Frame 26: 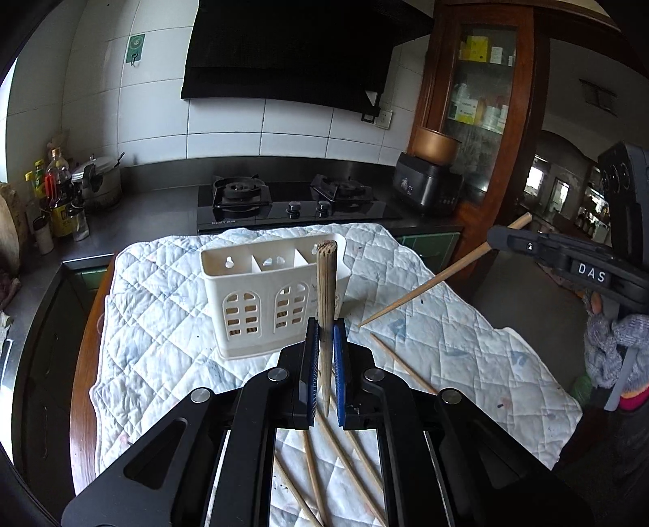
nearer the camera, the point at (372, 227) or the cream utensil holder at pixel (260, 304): the cream utensil holder at pixel (260, 304)
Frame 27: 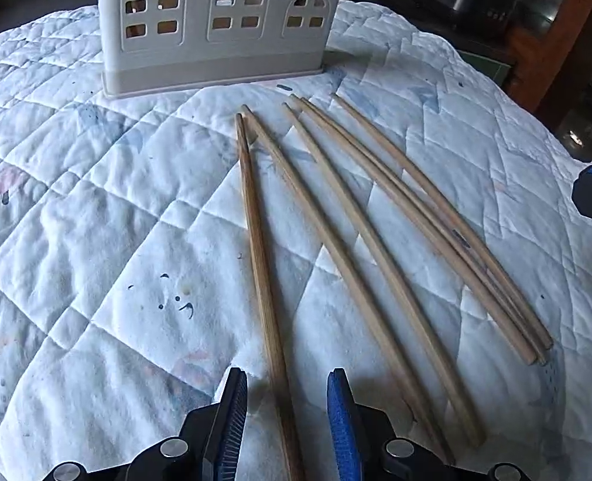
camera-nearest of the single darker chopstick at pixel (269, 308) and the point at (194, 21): the single darker chopstick at pixel (269, 308)
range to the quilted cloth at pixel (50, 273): 14 cm
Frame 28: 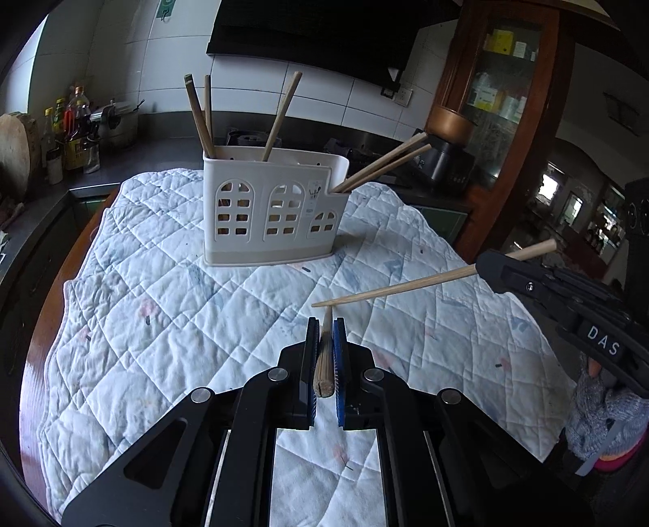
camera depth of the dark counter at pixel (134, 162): 57 cm
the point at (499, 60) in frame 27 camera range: 86 cm
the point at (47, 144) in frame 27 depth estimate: 19 cm
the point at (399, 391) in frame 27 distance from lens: 14 cm
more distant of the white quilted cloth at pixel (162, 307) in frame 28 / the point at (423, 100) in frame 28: the point at (423, 100) in frame 28
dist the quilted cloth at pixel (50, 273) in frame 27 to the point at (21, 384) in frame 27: 5 cm
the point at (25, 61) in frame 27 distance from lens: 28 cm
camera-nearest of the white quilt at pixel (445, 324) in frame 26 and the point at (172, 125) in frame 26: the white quilt at pixel (445, 324) in frame 26
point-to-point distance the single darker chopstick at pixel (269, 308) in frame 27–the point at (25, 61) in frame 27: 39 cm
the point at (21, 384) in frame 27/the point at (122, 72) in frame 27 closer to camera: the point at (21, 384) in frame 27
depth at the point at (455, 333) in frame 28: 31 cm
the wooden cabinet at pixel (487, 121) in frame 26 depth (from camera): 90 cm
